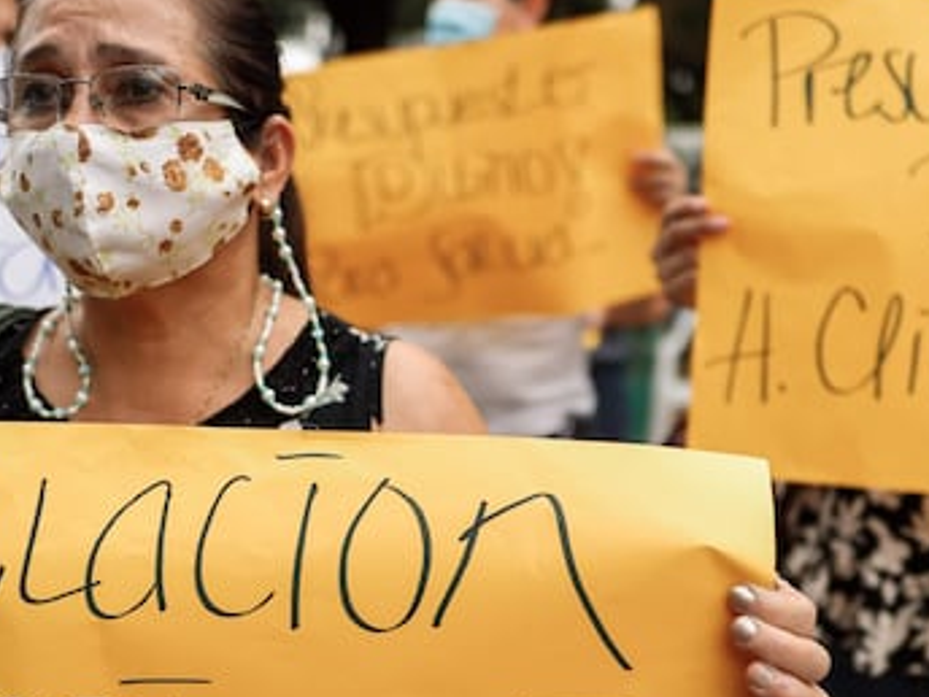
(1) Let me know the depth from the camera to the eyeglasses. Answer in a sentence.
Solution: The eyeglasses have a depth from the camera of 716 millimeters.
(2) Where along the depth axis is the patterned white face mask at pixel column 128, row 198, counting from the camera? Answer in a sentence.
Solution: The depth of the patterned white face mask at pixel column 128, row 198 is 712 millimeters.
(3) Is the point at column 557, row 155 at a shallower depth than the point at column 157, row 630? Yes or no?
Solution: no
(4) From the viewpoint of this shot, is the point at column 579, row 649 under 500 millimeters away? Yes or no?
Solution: no
